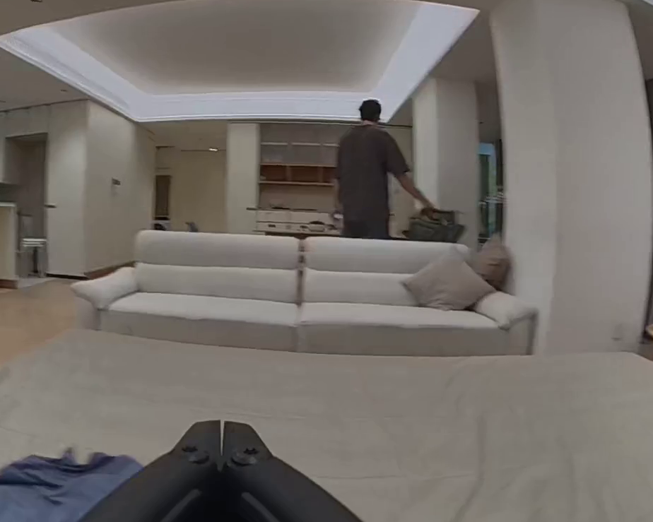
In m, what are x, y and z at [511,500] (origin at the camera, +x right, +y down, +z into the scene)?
(0.299, 0.351, 0.508)

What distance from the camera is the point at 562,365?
3.660ft

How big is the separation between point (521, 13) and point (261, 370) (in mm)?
2448

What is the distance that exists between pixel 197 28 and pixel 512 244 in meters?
3.131

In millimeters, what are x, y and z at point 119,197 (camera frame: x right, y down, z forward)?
(-3005, -950, 5273)

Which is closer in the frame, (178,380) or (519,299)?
(178,380)

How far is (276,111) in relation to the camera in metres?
5.520

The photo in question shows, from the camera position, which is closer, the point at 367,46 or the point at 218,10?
the point at 218,10

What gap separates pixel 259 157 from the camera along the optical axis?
19.564 ft

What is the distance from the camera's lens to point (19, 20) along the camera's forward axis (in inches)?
77.91

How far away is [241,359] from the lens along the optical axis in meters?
1.070

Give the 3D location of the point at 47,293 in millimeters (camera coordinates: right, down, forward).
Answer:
(-2904, 366, 3505)

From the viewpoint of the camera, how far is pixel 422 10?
2.901 m

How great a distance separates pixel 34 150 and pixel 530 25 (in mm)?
5972

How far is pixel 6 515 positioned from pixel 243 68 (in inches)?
189.44

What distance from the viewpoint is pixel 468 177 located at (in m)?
3.950

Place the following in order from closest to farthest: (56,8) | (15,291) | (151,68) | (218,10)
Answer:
(56,8)
(218,10)
(15,291)
(151,68)

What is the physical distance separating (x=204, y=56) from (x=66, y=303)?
2.988 m

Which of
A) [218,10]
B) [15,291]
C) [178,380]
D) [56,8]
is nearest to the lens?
[178,380]

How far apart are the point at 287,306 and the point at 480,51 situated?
270.3 centimetres

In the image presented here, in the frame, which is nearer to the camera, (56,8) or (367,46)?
(56,8)

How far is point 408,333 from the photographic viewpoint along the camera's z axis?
2082mm

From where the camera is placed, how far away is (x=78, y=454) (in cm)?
50.0
